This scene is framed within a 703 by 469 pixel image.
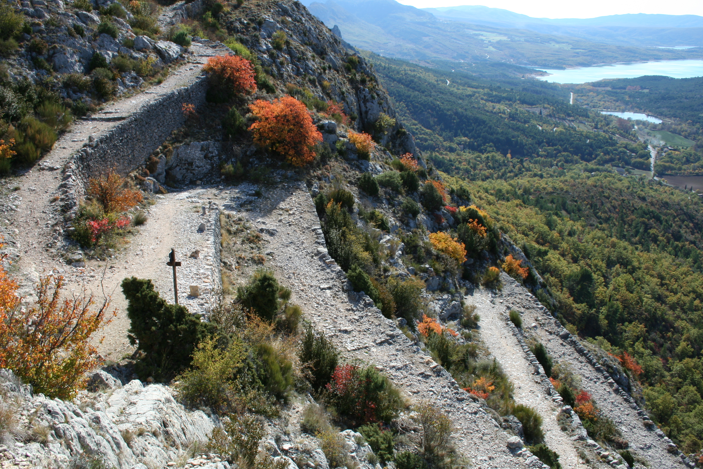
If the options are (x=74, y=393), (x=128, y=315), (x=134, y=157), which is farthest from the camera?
(x=134, y=157)

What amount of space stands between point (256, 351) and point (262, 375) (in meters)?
0.58

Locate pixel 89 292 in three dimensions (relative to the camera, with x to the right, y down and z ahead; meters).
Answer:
(-5.59, 1.23, 7.83)

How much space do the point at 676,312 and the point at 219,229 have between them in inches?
3047

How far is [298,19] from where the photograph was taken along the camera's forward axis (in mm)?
29415

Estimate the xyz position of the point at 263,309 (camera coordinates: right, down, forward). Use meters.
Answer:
(-2.18, 1.84, 9.19)

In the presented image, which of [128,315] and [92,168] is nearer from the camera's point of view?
[128,315]

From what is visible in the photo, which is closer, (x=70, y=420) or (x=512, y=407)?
(x=70, y=420)

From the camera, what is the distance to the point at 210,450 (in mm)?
4856

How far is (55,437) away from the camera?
3.53m

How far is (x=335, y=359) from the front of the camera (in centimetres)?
842

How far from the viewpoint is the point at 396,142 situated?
2963 cm

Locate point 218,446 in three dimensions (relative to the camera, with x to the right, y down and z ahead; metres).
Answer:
(-1.73, 2.75, 4.87)

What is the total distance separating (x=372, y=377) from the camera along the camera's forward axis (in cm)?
806

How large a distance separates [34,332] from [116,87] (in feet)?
44.5

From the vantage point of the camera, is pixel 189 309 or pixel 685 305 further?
pixel 685 305

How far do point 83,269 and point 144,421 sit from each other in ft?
17.2

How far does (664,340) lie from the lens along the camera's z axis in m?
56.2

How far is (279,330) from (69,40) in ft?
46.5

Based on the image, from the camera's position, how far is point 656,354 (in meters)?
53.0

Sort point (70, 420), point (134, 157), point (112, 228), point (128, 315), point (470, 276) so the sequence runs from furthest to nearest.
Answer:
point (470, 276), point (134, 157), point (112, 228), point (128, 315), point (70, 420)

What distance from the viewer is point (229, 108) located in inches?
690

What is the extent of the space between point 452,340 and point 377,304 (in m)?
3.99
